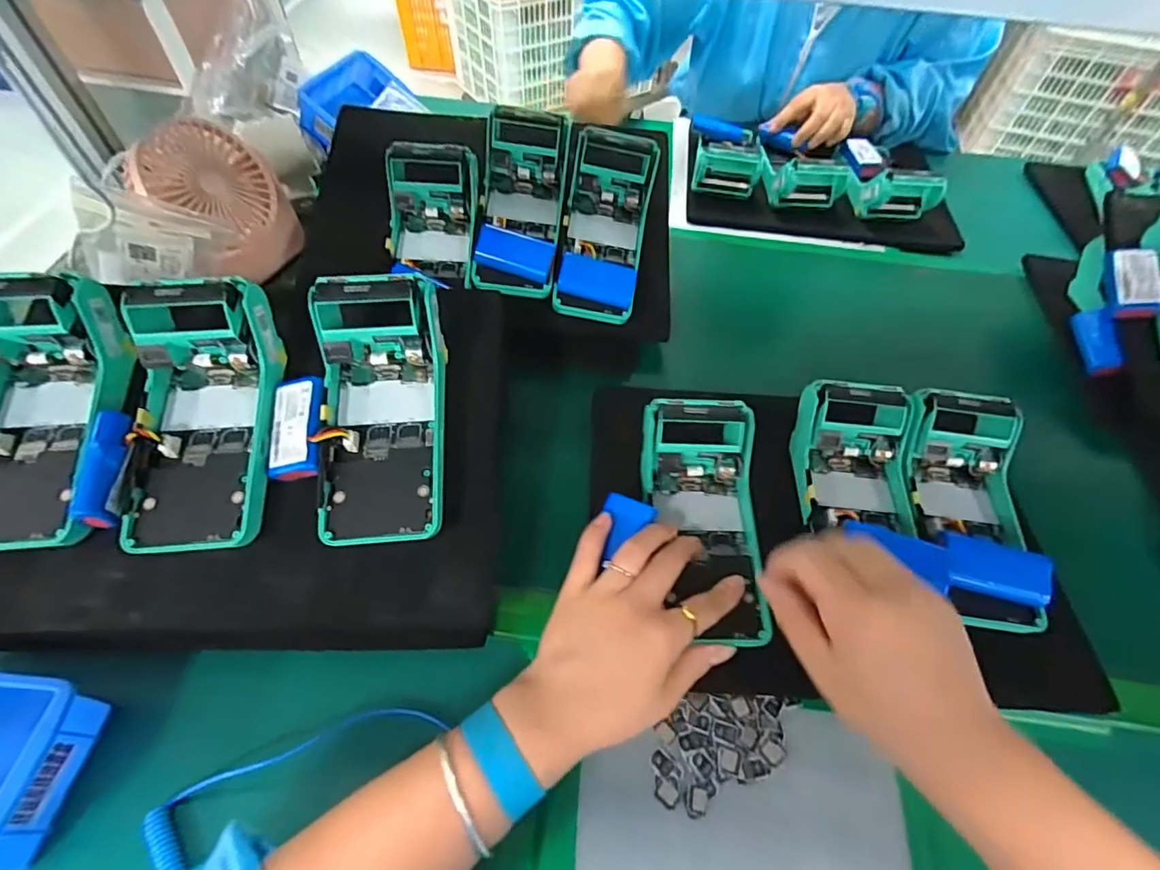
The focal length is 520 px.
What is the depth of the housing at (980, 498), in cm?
39.4
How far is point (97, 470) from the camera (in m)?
0.310
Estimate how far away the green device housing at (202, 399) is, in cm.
34.0
